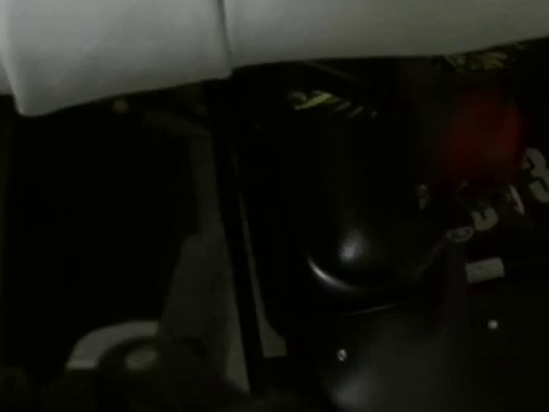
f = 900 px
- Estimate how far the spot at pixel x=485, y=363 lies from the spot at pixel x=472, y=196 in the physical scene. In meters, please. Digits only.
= 0.177
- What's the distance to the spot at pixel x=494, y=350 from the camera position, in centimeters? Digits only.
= 92.7
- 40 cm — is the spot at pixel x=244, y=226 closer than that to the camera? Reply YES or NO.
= NO
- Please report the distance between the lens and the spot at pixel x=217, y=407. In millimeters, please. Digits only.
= 103
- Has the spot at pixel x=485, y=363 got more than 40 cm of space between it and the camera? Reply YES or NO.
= YES
